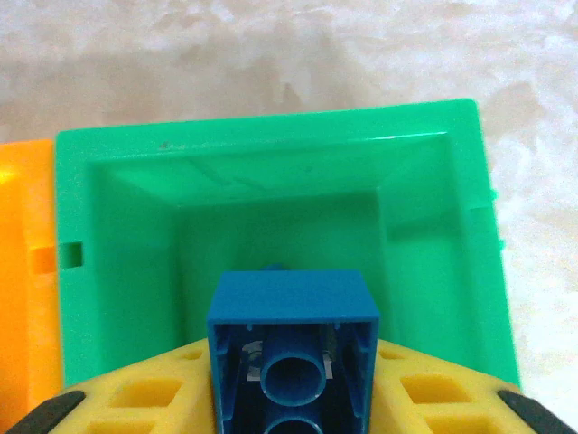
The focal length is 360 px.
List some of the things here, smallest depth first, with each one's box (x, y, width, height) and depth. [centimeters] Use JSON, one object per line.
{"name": "orange plastic bin", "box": [0, 140, 62, 292], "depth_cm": 9.5}
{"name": "green plastic bin", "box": [56, 100, 462, 285], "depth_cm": 13.8}

